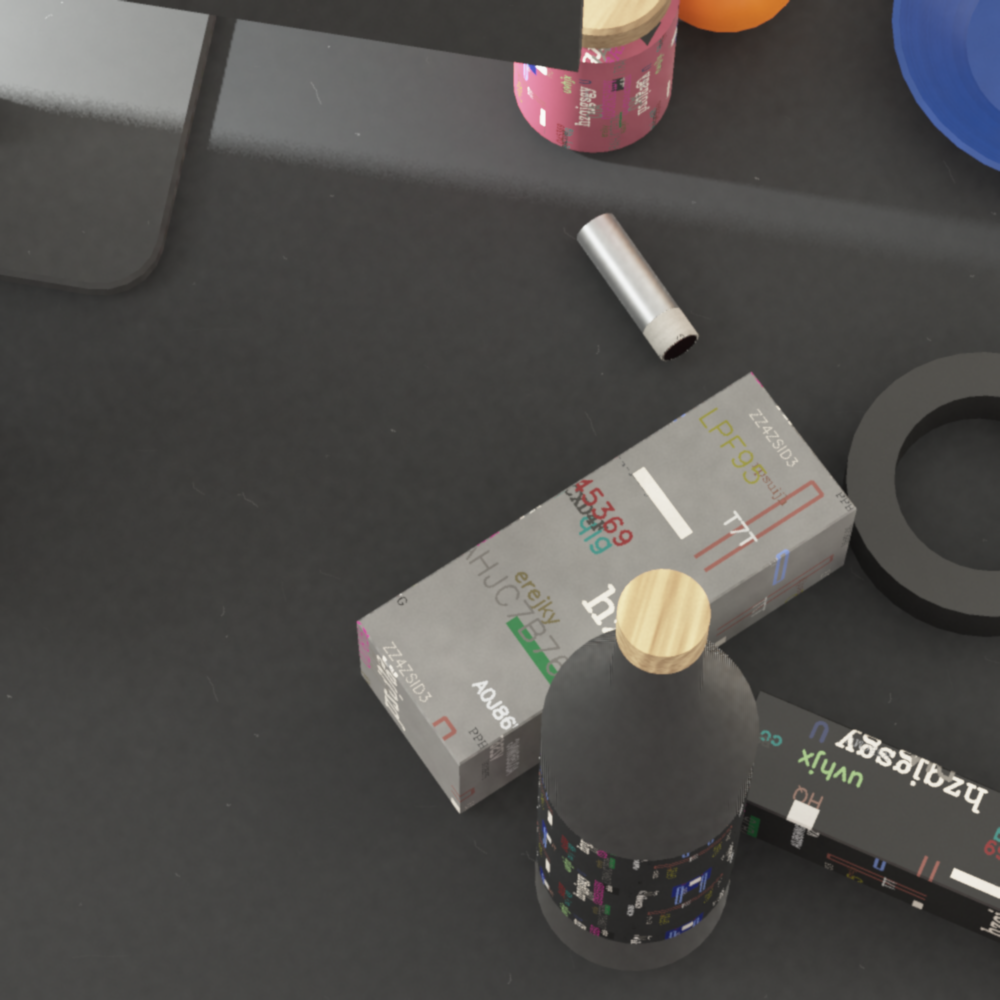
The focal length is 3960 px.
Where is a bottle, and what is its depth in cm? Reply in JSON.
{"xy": [643, 781], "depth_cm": 134.9}
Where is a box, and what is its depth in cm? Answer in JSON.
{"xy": [574, 566], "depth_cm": 153.4}
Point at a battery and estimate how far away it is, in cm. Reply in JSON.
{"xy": [637, 287], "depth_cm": 162.8}
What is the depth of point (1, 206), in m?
1.649
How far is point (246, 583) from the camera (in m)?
1.598
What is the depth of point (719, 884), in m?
1.480
